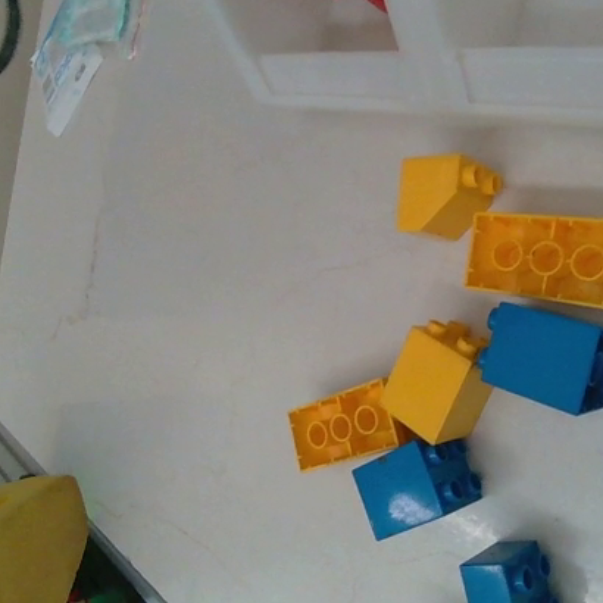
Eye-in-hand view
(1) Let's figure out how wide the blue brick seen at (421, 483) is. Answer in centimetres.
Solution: About 3.0 centimetres.
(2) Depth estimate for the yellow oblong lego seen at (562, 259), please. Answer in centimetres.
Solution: Approximately 21.2 centimetres.
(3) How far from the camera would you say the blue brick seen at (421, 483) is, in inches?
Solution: Roughly 9.2 inches.
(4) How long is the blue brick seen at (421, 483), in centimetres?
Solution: That's around 4.9 centimetres.
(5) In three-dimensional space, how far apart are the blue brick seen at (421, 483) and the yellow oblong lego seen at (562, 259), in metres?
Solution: Somewhere around 0.104 metres.
